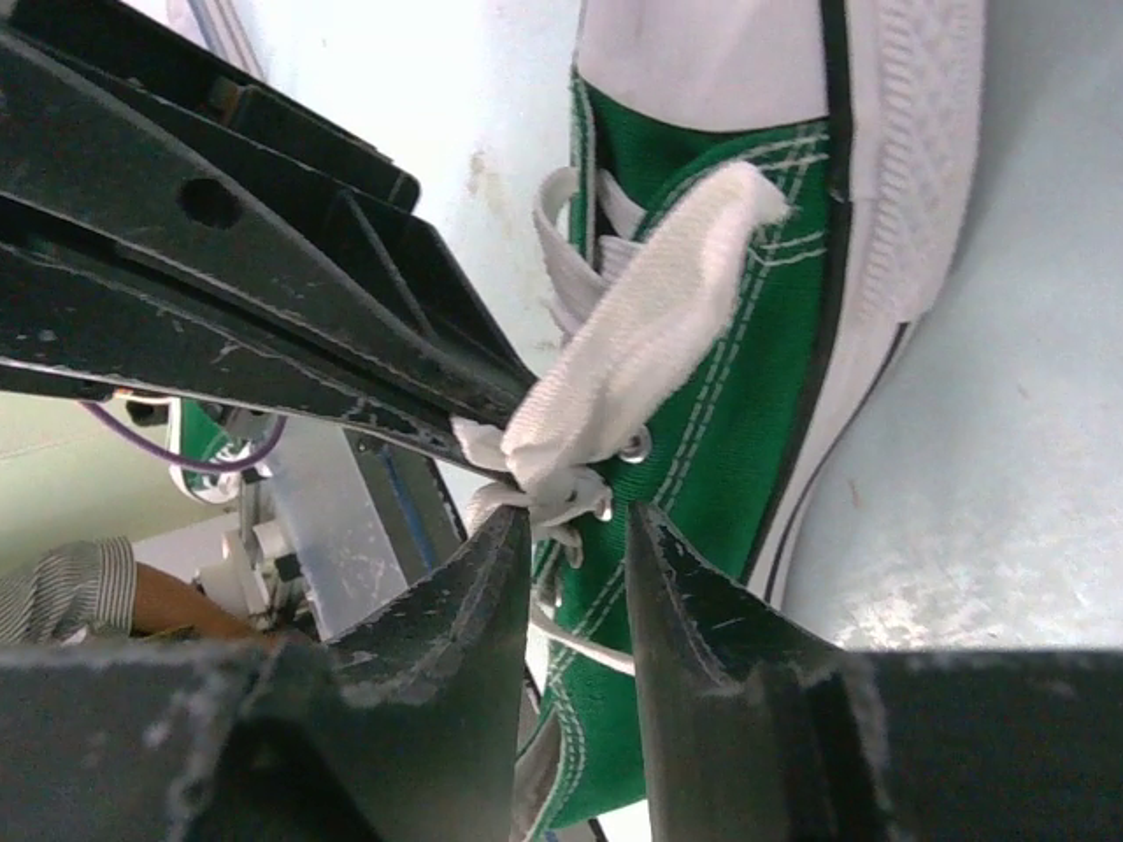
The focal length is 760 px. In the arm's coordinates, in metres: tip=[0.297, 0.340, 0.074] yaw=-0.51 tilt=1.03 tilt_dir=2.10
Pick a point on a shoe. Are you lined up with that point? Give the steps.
Shoe: at (760, 188)
Where the gripper would land, going straight down: (574, 512)
Gap right in the picture ≈ 0.032 m
Gap up in the picture ≈ 0.064 m
Picture right, in the arm's axes = (cos(yaw), sin(yaw)) = (cos(-0.51), sin(-0.51)) = (0.873, -0.488)
Picture up, in the arm's axes = (-sin(yaw), cos(yaw)) = (0.488, 0.873)
Move = gap right × picture right + gap up × picture up = 0.032 × (0.873, -0.488) + 0.064 × (0.488, 0.873) = (0.059, 0.040) m
New position = tip + move = (0.297, 0.340) + (0.059, 0.040) = (0.356, 0.380) m
Distance to move = √(0.059² + 0.040²) = 0.071 m
Lined up (within 0.02 m)? 0.071 ≥ 0.02, so no
